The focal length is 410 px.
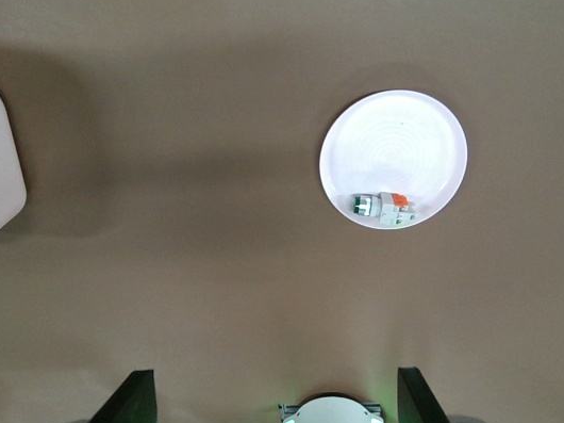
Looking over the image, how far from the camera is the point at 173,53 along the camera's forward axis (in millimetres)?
500

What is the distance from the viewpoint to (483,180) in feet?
1.749

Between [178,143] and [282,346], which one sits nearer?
[178,143]

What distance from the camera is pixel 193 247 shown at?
618 mm

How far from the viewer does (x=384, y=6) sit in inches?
18.02

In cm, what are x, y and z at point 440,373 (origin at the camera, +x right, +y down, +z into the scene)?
(27.5, 28.2, 69.0)

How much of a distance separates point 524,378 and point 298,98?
612 mm

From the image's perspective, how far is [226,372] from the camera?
72.8 cm

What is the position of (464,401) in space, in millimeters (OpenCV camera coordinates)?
(332, 345, 716)

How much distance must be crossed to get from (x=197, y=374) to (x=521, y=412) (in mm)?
600

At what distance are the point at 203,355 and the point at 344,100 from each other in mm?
486

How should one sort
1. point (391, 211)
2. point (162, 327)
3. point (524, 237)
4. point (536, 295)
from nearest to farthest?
point (391, 211) → point (524, 237) → point (536, 295) → point (162, 327)

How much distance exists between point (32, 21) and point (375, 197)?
0.462 m

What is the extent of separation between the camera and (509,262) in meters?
0.584

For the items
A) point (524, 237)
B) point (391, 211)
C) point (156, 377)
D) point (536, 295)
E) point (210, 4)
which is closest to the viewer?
point (210, 4)

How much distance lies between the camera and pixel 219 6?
474 millimetres

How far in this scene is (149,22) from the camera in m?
0.488

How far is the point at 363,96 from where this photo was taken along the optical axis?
19.75 inches

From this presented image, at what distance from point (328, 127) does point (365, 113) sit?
4.9cm

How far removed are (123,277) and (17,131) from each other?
0.817 feet

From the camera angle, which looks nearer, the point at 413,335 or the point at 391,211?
the point at 391,211

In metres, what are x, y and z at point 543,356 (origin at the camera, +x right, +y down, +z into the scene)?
(0.438, 0.243, 0.655)

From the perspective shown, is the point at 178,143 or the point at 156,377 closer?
the point at 178,143
